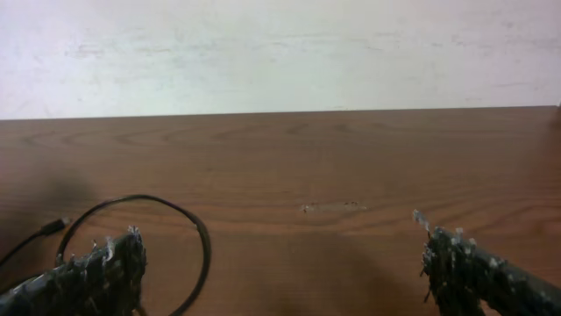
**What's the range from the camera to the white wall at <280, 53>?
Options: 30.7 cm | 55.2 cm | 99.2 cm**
55.2 cm

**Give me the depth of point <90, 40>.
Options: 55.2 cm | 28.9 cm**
55.2 cm

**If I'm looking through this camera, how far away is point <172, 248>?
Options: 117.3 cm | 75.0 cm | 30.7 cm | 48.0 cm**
30.7 cm

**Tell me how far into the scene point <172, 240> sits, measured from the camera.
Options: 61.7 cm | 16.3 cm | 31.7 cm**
31.7 cm

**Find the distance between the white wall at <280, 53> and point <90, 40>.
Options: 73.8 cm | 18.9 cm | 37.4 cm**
37.4 cm

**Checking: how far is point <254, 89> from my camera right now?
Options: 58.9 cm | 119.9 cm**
58.9 cm

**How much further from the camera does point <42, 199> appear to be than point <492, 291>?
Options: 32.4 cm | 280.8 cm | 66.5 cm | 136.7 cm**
32.4 cm

